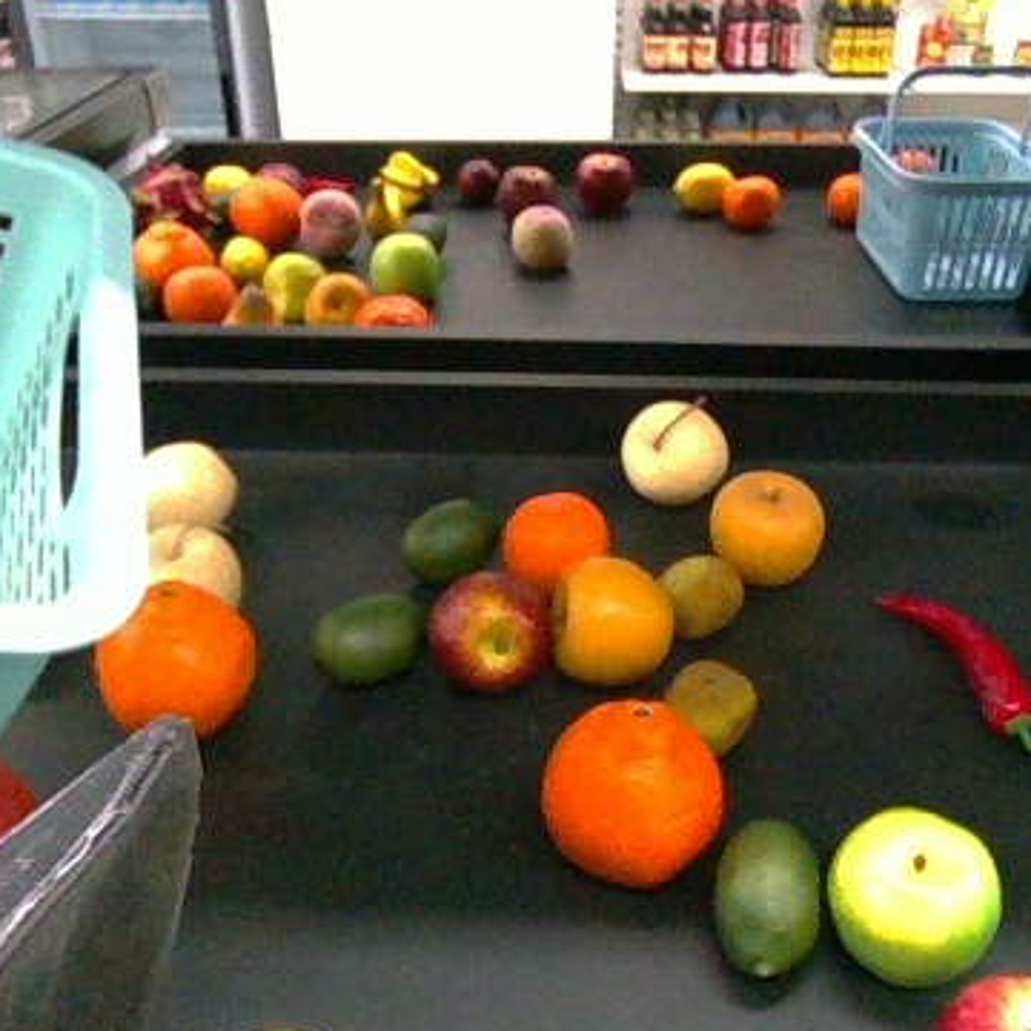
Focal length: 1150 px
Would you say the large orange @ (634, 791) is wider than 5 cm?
Yes.
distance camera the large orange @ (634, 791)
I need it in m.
0.586
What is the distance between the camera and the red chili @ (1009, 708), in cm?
70.0
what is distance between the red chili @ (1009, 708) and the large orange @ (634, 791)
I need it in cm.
26.5
